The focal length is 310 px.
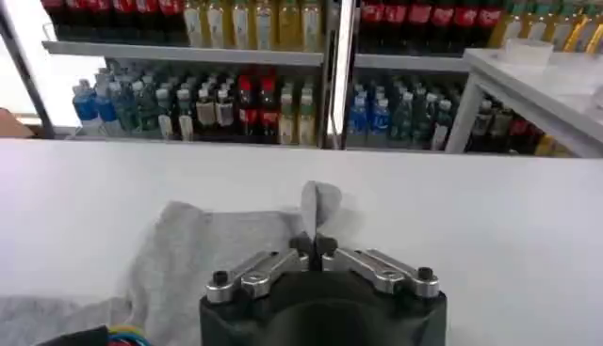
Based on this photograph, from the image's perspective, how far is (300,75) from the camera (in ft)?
3.50

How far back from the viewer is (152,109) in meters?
1.07

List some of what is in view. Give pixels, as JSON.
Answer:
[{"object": "shirt", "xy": [217, 249]}]

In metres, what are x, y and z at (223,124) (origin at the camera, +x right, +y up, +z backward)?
(-0.284, 0.189, -1.086)

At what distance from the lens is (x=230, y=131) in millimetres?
1105

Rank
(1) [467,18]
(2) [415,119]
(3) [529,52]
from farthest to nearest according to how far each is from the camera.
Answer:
1. (2) [415,119]
2. (1) [467,18]
3. (3) [529,52]

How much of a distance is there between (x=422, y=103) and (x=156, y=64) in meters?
0.91

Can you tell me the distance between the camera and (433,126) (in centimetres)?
104.0

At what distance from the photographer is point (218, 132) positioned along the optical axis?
3.630ft

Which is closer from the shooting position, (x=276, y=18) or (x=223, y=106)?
(x=276, y=18)

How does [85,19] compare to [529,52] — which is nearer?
[529,52]

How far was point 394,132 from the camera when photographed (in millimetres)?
1081

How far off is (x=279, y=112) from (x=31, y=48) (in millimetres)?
1499

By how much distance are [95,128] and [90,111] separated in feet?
0.21

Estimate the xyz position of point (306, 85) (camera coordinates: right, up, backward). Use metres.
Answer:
(0.005, 0.320, -1.064)

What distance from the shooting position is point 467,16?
901 mm

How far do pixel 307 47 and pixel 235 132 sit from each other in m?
0.38

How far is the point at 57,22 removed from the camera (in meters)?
0.94
